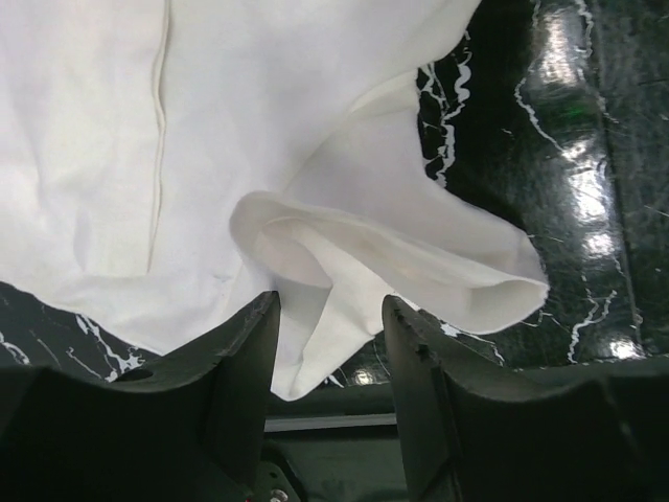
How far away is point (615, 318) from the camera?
0.179 metres

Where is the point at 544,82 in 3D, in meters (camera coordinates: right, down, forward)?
(0.077, -0.064, 0.149)

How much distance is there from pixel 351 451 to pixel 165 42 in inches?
10.30

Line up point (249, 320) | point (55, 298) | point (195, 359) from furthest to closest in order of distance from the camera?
point (55, 298), point (249, 320), point (195, 359)

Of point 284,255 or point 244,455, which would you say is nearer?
point 244,455

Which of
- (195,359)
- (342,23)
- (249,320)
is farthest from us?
(342,23)

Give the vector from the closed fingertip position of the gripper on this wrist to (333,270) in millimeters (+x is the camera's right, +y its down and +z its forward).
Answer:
(1, -12, 42)

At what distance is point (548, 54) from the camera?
0.145 metres

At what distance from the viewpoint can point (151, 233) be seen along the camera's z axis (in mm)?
240

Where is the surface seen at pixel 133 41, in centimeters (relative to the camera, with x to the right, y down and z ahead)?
(-9.4, -9.9, 18.6)

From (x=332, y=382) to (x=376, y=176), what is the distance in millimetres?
142

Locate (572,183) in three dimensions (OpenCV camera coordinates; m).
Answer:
(0.094, -0.028, 0.161)

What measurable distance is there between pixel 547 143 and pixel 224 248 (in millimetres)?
167

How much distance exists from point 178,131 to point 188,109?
1.3 cm

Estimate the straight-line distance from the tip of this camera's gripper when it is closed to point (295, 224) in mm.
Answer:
40

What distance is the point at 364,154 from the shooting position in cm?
17.0

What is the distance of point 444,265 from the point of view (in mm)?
147

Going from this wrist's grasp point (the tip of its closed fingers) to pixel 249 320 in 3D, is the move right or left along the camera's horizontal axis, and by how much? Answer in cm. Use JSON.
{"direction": "left", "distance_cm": 2.3}

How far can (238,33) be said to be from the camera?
0.574ft

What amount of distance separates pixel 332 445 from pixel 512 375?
0.227 meters

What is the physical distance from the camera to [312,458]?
11.50 inches

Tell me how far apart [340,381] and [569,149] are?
0.175 m

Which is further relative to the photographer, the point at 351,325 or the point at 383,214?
the point at 351,325

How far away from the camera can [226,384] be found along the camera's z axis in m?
0.082

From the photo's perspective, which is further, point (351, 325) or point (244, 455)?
point (351, 325)

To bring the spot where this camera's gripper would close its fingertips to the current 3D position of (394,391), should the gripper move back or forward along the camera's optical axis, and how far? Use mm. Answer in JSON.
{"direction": "back", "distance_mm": 23}

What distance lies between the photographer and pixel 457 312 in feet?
0.504
